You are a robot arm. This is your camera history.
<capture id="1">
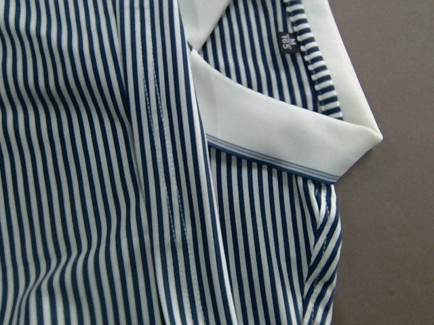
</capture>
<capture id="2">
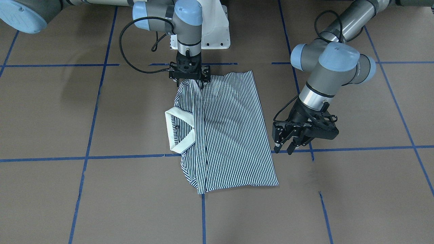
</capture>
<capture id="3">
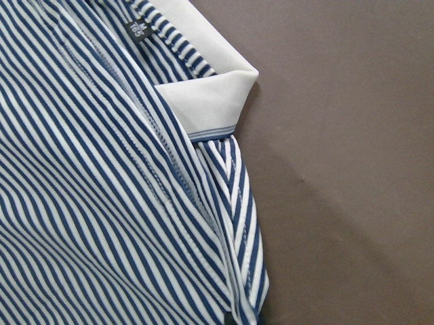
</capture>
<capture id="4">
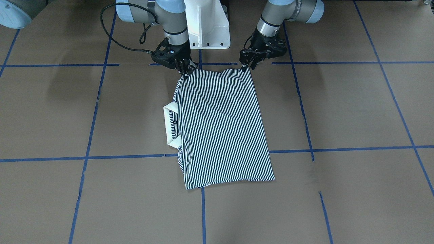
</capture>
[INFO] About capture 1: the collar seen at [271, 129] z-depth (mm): 185
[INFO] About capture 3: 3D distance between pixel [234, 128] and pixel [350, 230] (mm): 93
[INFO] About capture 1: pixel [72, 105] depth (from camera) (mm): 191
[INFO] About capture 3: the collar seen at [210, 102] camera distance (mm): 191
